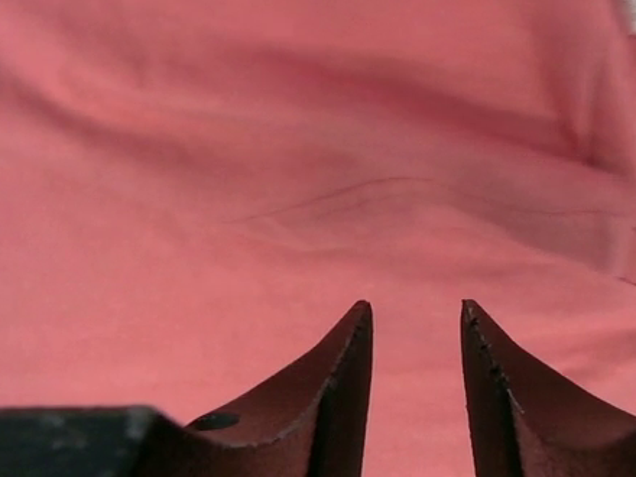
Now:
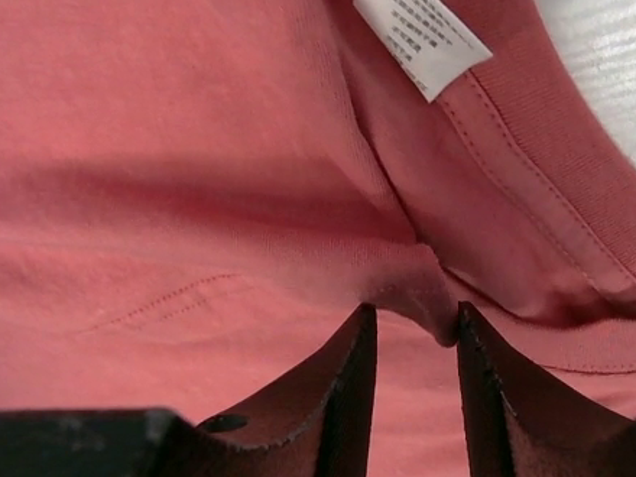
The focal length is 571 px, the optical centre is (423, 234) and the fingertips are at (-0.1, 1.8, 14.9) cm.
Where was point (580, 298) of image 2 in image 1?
out of view
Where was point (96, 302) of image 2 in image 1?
[260, 192]
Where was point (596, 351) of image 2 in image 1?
out of view
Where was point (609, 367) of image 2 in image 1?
out of view
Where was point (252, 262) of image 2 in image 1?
[430, 166]
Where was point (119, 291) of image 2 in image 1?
[289, 182]
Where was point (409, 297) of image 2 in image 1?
[565, 220]
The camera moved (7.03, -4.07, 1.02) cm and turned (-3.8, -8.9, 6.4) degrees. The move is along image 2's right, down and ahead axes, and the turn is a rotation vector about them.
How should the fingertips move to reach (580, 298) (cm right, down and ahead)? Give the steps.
Same point in image 1: out of view, so can't triangulate
Estimated depth ≈ 15.2 cm
Right of the camera = (x − centre x) × depth ÷ focal length = (580 − 423) × 15.2 ÷ 571 = 4.2 cm
Down from the camera = (y − centre y) × depth ÷ focal length = (298 − 234) × 15.2 ÷ 571 = 1.7 cm
Offset = (right, down, depth) − fingertips = (4.2, 1.7, 15.2) − (-0.1, 1.8, 14.9) = (4.3, -0.1, 0.3) cm
If I closed now, would that point be between the fingertips? maybe
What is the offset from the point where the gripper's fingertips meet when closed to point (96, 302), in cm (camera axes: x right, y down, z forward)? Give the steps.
Same point in image 1: (260, 192)
Lens distortion: small
Corrected for the turn = (260, 192) rotated by (3.8, 8.9, -6.4) degrees = (346, 169)
Parallax in x = 346 − 96 = 250 px
Pixels from centre = 346 − 423 = -77 px
Depth = (focal length × move right − pixels from centre × move ahead) ÷ parallax = (571 × 7.03 − (-77) × 1.02) ÷ 250 = (4014.13 − (-78.54)) ÷ 250 = 4092.67 ÷ 250 = 16.4 cm
Right of the camera = (x − centre x) × depth ÷ focal length = (96 − 423) × 16.4 ÷ 571 = -9.4 cm
Down from the camera = (y − centre y) × depth ÷ focal length = (302 − 234) × 16.4 ÷ 571 = 2.0 cm
Offset = (right, down, depth) − fingertips = (-9.4, 2.0, 16.4) − (-0.1, 1.8, 14.9) = (-9.3, 0.2, 1.5) cm
If I closed now, would that point be between the fingertips? no
